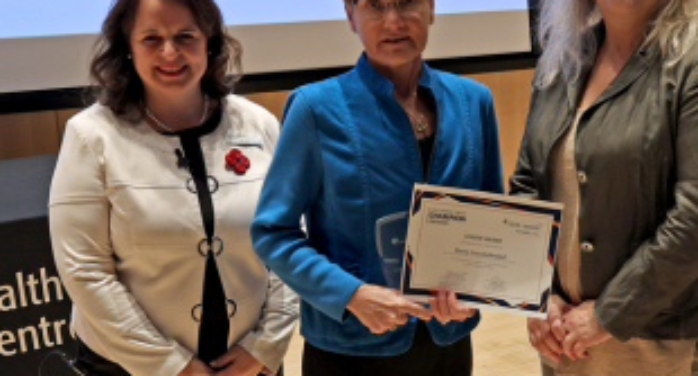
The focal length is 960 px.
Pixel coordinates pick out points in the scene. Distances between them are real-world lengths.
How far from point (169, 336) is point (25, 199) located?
2.02 metres

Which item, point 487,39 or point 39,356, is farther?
point 487,39

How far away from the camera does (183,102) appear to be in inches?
70.4

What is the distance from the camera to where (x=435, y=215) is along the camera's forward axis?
149 centimetres

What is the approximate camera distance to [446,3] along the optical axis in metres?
4.75

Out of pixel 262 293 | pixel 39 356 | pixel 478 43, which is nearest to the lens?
pixel 262 293

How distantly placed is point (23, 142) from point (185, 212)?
2.91m

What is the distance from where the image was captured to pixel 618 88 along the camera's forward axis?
1.58 m

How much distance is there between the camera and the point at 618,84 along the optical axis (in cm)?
158

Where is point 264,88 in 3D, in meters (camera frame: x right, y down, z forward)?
(-0.39, -0.45, 4.45)

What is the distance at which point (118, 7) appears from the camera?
1707 mm

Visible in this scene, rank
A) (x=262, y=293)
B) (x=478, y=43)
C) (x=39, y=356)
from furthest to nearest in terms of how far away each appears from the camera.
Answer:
(x=478, y=43), (x=39, y=356), (x=262, y=293)

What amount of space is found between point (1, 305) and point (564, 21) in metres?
2.43

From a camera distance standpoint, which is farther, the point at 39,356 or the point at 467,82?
the point at 39,356

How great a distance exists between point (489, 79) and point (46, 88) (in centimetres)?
258

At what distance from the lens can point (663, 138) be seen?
154 centimetres

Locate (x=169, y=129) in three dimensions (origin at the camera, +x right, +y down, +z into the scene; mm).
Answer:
(-330, -107, 1784)

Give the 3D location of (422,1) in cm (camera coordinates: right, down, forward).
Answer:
(12, -30, 155)

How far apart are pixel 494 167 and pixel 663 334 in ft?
1.36

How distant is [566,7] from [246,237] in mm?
707

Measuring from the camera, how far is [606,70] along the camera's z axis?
1.65 metres

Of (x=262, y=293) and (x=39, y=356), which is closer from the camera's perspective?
(x=262, y=293)

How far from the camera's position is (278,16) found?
172 inches
